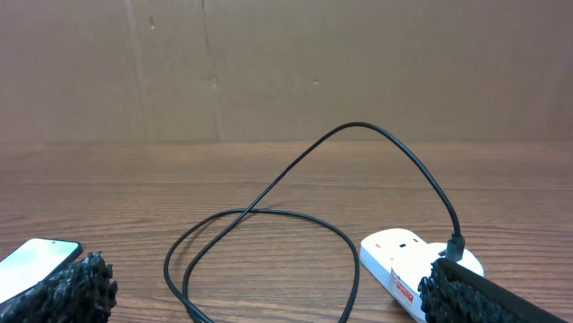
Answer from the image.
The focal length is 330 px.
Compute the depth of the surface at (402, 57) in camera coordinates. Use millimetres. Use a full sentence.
The distance from the camera to the surface at (402, 57) comes out to 560 mm.

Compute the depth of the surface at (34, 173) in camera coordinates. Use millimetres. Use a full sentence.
The distance from the camera to the surface at (34, 173) comes out to 546 mm.

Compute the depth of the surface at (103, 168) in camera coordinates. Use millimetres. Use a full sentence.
The distance from the camera to the surface at (103, 168) comes out to 558 mm.

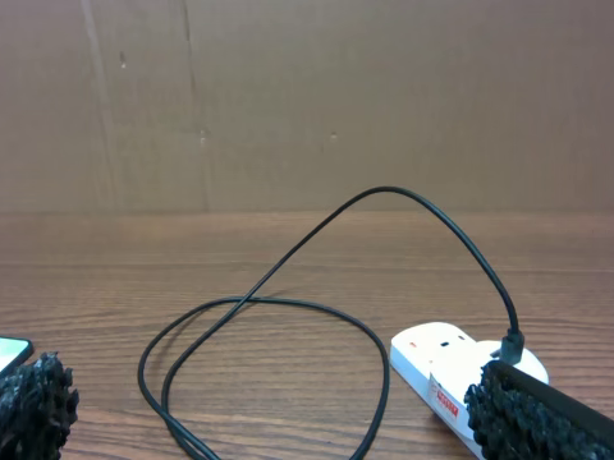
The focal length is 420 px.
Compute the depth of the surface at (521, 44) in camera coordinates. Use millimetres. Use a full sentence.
The distance from the camera to the surface at (521, 44) comes out to 535 mm.

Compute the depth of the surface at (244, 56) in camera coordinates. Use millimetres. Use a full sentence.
The distance from the camera to the surface at (244, 56) comes out to 548 mm.

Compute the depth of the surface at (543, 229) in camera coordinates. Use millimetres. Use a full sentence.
The distance from the camera to the surface at (543, 229) comes out to 568 mm.

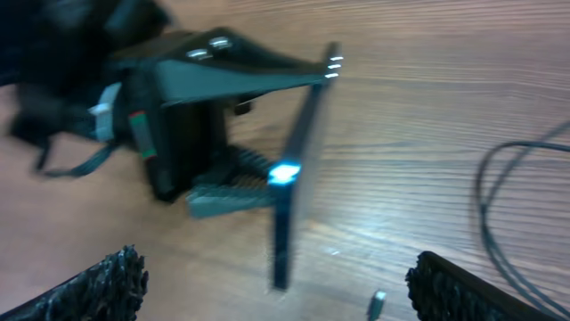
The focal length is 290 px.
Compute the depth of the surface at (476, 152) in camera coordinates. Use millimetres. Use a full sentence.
The distance from the camera to the surface at (476, 152) comes out to 348 mm.

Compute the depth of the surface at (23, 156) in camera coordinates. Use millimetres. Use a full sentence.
The distance from the camera to the surface at (23, 156) comes out to 494 mm.

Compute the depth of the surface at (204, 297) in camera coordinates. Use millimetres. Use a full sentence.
The distance from the camera to the surface at (204, 297) comes out to 349 mm.

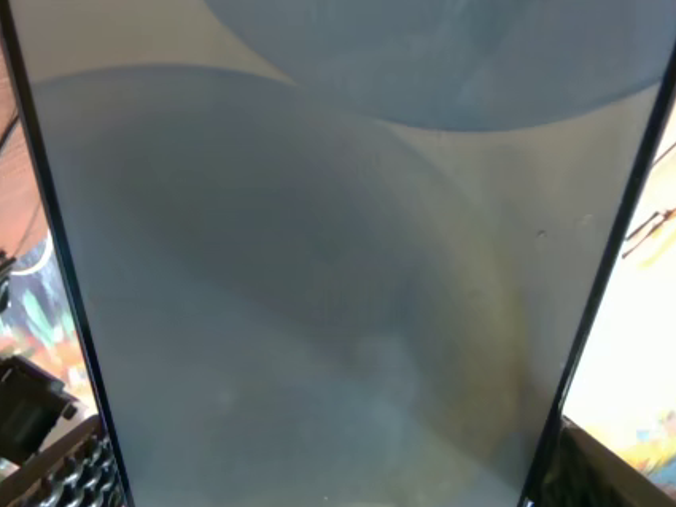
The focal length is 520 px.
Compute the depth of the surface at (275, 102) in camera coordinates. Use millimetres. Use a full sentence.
The distance from the camera to the surface at (275, 102) comes out to 62 mm.

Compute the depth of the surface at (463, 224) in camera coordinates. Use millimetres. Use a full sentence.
The distance from the camera to the surface at (463, 224) comes out to 69 mm.

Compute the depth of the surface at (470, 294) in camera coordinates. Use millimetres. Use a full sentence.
The distance from the camera to the surface at (470, 294) comes out to 74 mm.

